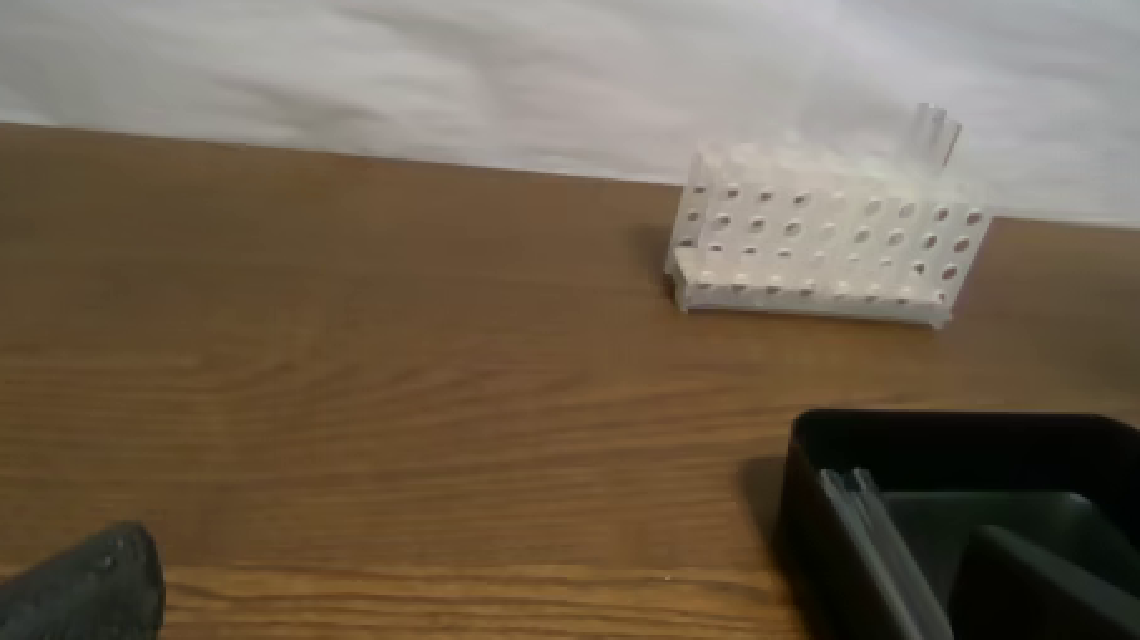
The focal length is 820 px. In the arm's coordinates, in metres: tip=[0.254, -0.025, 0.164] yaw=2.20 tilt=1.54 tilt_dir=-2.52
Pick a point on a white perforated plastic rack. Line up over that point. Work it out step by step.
White perforated plastic rack: pixel (814, 232)
Going straight down, the gripper lands: below the image
Error right in the image ≈ 0.154 m
Error up in the image ≈ 0.381 m
Image right, in the arm's axes = (cos(yaw), sin(yaw)) = (cos(2.20), sin(2.20)) = (-0.589, 0.808)
Image up, in the arm's axes = (-sin(yaw), cos(yaw)) = (-0.808, -0.589)
Move = error right · image right + error up · image up = 0.154 · (-0.589, 0.808) + 0.381 · (-0.808, -0.589) = (-0.399, -0.100) m
New position = tip + move = (0.254, -0.025) + (-0.399, -0.100) = (-0.145, -0.125) m
Length of the move = √((-0.399)² + (-0.100)²) = 0.411 m
Lined up already (within 0.02 m)? 0.411 ≥ 0.02, so no
